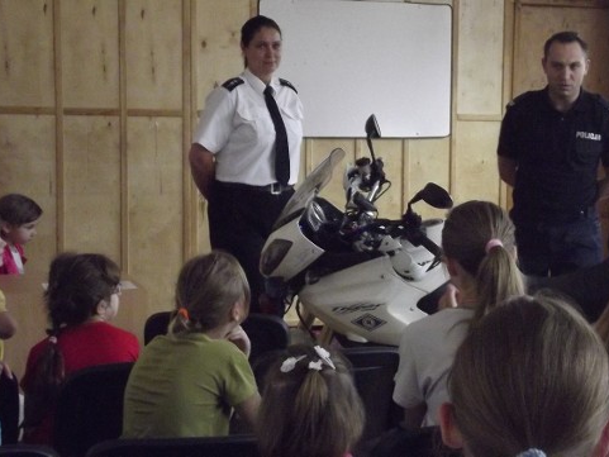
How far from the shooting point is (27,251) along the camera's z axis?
18.9 feet

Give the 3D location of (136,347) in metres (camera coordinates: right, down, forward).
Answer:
(-0.46, 0.32, 2.80)

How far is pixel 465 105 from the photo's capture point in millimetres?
6425

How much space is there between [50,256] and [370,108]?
2.07 meters

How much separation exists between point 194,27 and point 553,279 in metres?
3.44

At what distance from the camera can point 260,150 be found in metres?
4.41

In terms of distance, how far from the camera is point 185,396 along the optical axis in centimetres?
230

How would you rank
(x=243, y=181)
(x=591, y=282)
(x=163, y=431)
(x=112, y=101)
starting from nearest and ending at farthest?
(x=163, y=431) < (x=591, y=282) < (x=243, y=181) < (x=112, y=101)

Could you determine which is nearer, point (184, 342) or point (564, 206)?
point (184, 342)

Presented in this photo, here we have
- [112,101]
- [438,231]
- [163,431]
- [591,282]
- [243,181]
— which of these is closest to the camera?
[163,431]

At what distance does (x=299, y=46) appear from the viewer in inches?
238

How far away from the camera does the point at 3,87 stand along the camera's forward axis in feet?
18.5

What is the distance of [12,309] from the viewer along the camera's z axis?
12.2ft

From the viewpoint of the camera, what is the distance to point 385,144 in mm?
6272

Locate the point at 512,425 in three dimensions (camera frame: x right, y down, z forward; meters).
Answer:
(0.21, 0.20, 1.05)

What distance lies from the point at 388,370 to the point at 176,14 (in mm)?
3701

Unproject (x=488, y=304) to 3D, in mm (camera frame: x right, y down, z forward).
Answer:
(387, 160, 2154)

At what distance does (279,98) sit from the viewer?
4.51 m

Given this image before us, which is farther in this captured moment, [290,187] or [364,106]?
[364,106]

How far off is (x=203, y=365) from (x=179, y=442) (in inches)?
22.9

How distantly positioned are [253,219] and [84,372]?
208cm

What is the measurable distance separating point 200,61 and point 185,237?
1022 millimetres

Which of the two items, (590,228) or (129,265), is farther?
(129,265)
